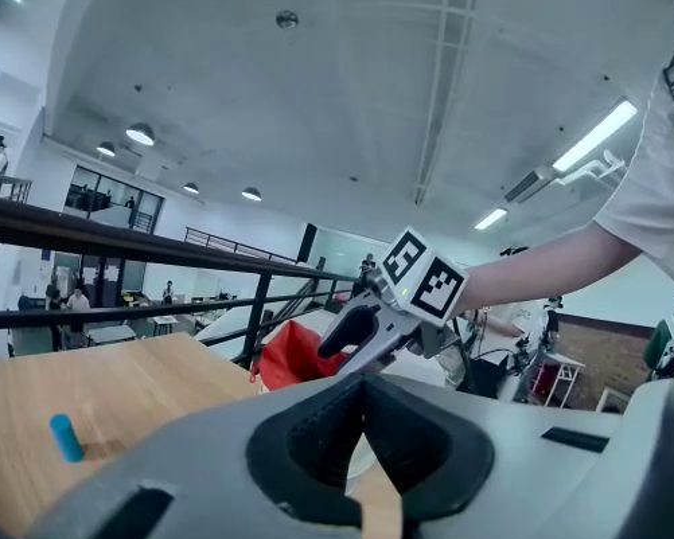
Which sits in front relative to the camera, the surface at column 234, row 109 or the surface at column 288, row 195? the surface at column 234, row 109
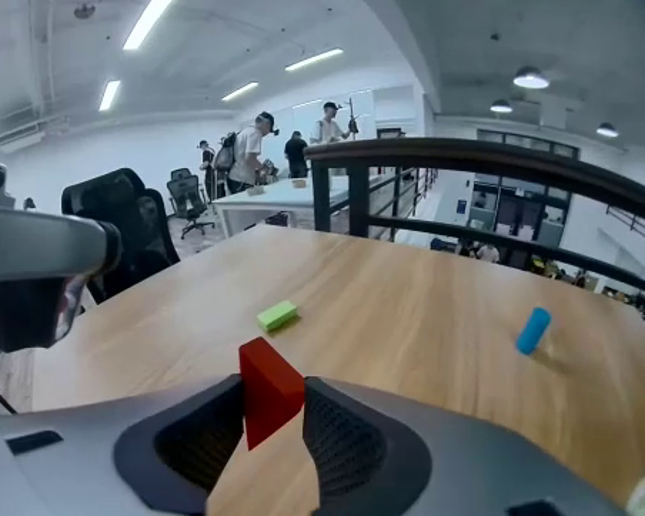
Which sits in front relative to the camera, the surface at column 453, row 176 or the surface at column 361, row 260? the surface at column 361, row 260
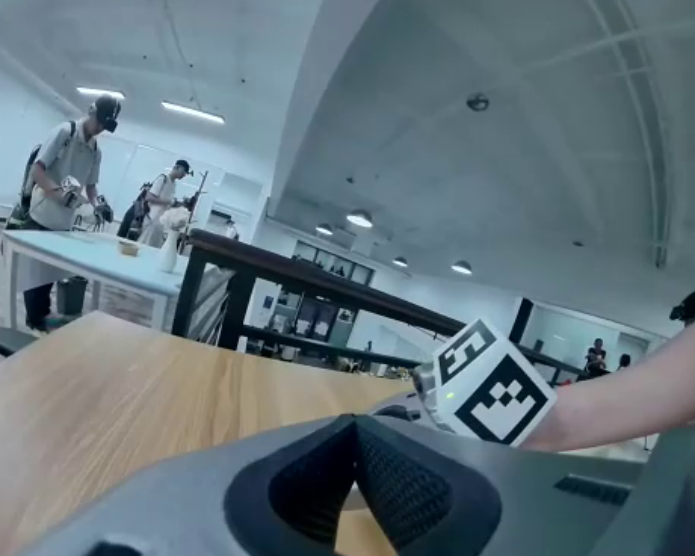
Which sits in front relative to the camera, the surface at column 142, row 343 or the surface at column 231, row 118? the surface at column 142, row 343
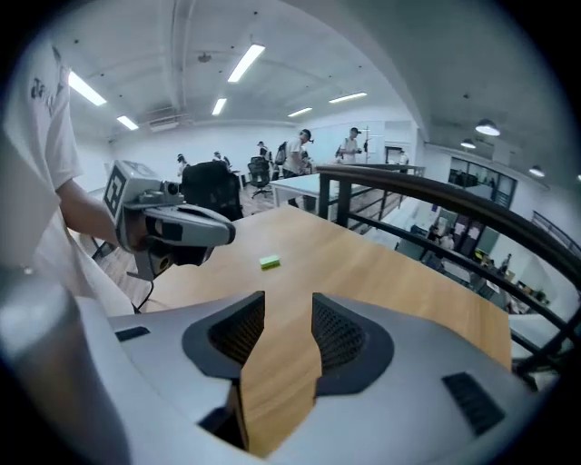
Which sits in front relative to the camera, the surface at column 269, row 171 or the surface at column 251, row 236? the surface at column 251, row 236
